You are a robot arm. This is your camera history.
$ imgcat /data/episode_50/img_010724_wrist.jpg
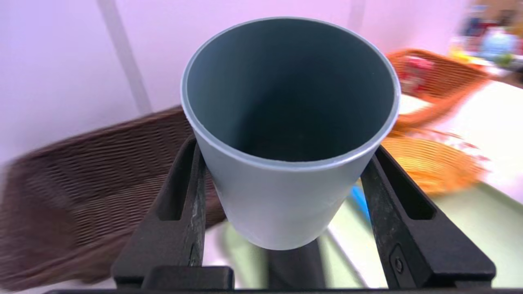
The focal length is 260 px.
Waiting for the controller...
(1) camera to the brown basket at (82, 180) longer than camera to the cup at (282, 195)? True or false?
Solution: True.
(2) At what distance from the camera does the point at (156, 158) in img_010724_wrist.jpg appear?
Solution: About 16.6in.
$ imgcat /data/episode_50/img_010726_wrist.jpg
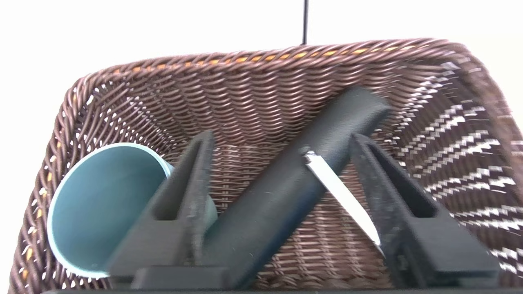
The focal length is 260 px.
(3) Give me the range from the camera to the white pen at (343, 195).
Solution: About 7.7in.
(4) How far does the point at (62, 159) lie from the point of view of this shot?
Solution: About 7.1in.
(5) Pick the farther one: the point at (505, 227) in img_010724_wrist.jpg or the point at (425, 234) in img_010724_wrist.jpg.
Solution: The point at (505, 227) in img_010724_wrist.jpg.
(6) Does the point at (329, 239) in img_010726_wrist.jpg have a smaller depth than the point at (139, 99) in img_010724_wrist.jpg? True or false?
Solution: True.
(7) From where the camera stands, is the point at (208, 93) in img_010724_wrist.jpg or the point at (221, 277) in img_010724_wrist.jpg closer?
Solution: The point at (221, 277) in img_010724_wrist.jpg.
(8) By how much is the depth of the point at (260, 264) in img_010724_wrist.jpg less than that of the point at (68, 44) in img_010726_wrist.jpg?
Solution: 2.1in.
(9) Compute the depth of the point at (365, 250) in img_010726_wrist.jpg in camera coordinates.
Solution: About 8.8in.
